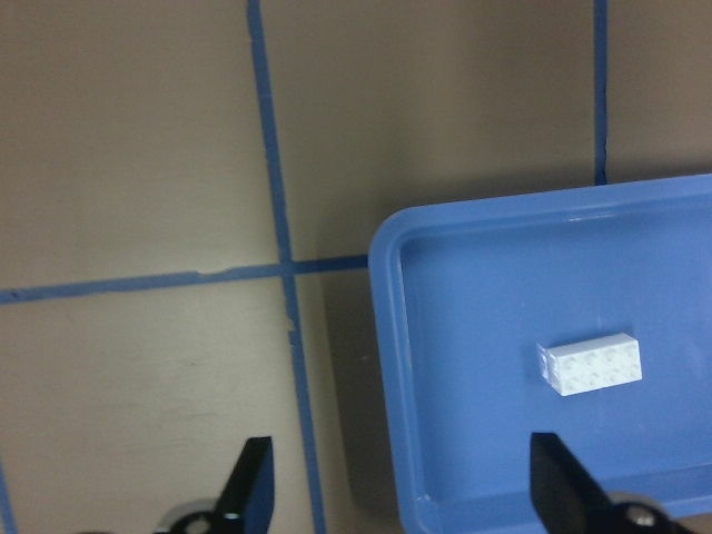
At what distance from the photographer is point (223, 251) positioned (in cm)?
38.1

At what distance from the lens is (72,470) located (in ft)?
1.315

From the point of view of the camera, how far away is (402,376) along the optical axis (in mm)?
389

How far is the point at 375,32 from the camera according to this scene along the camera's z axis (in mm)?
362

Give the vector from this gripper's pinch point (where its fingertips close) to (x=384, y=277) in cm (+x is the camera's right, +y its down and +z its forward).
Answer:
(0.5, -5.2, 20.0)

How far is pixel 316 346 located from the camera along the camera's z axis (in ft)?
1.304

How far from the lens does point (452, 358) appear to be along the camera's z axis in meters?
0.404

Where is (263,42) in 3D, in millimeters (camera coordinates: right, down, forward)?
(-66, -157, 358)

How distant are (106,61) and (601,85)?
352 mm

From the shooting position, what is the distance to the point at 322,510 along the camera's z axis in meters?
0.420

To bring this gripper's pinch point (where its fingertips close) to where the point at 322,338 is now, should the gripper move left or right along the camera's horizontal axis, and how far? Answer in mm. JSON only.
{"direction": "left", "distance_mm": 41}

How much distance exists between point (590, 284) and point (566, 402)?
9.8 centimetres

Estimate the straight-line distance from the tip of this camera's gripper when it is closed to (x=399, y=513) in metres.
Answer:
0.302

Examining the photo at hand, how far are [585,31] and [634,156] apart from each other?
3.88 inches

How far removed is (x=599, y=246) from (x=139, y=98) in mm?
354

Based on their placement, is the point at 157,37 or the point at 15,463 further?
the point at 15,463

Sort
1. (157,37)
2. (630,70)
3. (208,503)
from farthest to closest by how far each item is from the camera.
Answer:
(208,503), (630,70), (157,37)

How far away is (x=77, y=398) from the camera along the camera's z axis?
0.392 m

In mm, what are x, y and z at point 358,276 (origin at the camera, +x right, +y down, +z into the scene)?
(0, 6, 390)

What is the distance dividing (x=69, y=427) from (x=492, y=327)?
33.5 cm

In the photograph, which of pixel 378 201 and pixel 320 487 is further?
pixel 320 487

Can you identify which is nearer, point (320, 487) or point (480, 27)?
point (480, 27)

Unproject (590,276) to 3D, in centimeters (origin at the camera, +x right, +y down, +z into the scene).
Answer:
(18.0, 0.6, 40.1)

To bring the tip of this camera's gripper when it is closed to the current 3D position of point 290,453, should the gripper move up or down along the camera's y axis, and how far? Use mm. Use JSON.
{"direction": "down", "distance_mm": 89}

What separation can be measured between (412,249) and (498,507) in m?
0.221

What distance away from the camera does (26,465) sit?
0.398 metres

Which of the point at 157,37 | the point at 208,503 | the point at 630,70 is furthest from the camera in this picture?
the point at 208,503
